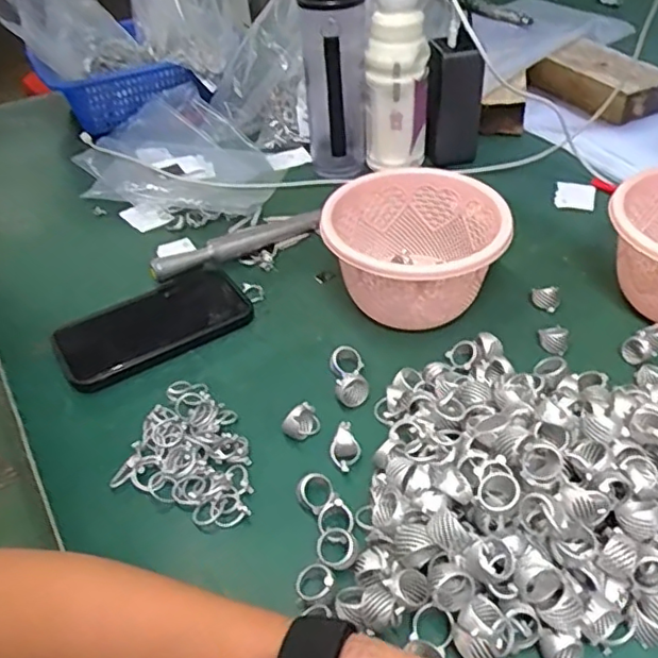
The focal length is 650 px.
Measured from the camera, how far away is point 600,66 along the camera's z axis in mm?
850

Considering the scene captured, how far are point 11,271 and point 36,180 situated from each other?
0.394 ft

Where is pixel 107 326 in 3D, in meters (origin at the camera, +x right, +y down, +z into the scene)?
(-0.190, -0.002, 0.555)

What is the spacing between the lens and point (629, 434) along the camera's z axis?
16.06 inches

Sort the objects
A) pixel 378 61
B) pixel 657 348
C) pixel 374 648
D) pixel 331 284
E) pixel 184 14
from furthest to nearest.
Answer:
1. pixel 184 14
2. pixel 378 61
3. pixel 331 284
4. pixel 657 348
5. pixel 374 648

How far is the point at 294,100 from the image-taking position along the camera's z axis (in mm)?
805

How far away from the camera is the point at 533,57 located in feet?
2.737

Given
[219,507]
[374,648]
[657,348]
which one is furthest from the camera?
[657,348]

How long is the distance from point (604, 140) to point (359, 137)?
297 mm

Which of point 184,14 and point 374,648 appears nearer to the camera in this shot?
point 374,648

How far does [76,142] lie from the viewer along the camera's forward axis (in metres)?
0.825

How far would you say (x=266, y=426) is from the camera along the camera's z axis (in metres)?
0.474

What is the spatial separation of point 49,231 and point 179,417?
0.402 m

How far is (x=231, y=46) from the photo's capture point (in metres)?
0.809

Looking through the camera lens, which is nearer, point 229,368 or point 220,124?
point 229,368

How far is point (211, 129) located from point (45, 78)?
0.902ft

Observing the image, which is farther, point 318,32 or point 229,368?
point 318,32

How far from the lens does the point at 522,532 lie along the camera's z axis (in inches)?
14.55

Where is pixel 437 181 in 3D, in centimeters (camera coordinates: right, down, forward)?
(9.7, -13.2, 58.0)

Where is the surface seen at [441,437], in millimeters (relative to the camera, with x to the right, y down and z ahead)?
(74, 71, 425)

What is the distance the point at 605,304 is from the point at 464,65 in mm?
301

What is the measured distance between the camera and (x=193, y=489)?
17.02 inches

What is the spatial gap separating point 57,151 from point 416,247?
51.0cm
